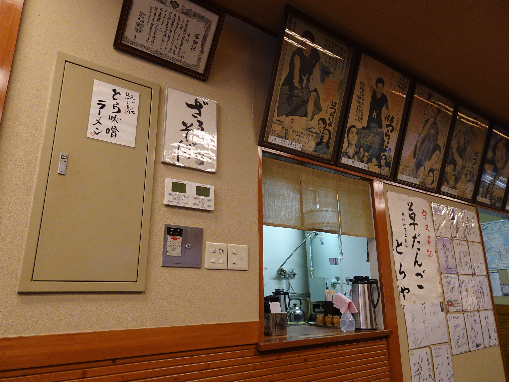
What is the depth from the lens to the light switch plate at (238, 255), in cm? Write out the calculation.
Edge pixels: (237, 244), (237, 270)
True size across the view ≈ 12.2 cm
Apparent size = 270 − 244 = 26 px
Focal length ≈ 350 px
Distance from the camera = focal length × true size ÷ apparent size = 350 × 12.2 ÷ 26 = 164.2 cm
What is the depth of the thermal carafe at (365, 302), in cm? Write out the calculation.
Edge pixels: (365, 275), (365, 329)
True size across the view ≈ 34.4 cm
Apparent size = 329 − 275 = 54 px
Distance from the camera = focal length × true size ÷ apparent size = 350 × 34.4 ÷ 54 = 223.0 cm
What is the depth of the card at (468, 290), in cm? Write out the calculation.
Edge pixels: (465, 275), (470, 310)
True size across the view ≈ 29.5 cm
Apparent size = √((470 − 465)² + (310 − 275)²) = 35 px
Distance from the camera = focal length × true size ÷ apparent size = 350 × 29.5 ÷ 35 = 295.0 cm
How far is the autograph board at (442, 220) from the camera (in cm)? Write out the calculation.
Edge pixels: (439, 204), (443, 237)
True size across the view ≈ 27.2 cm
Apparent size = √((443 − 439)² + (237 − 204)²) = 33 px
Distance from the camera = focal length × true size ÷ apparent size = 350 × 27.2 ÷ 33 = 288.5 cm
